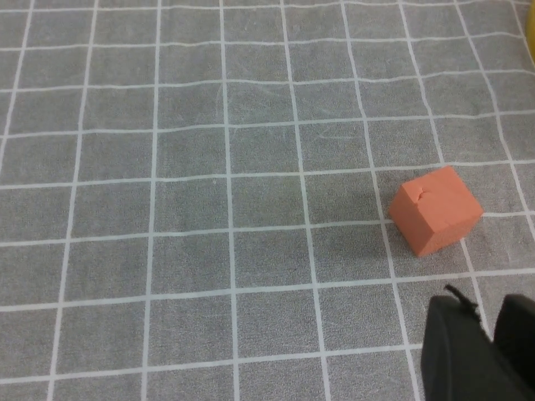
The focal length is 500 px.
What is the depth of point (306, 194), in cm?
32.7
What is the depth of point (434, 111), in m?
0.368
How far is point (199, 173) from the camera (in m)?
0.329
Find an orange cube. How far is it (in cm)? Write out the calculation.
Position in the image: (435, 208)
Endpoints: (401, 231), (467, 188)
Span in the image = sqrt((467 - 401)^2 + (231 - 188)^2) = 79 px
True span: about 4.7 cm
Distance = focal length * true span / span in the image = 500 * 4.7 / 79 = 29.7 cm
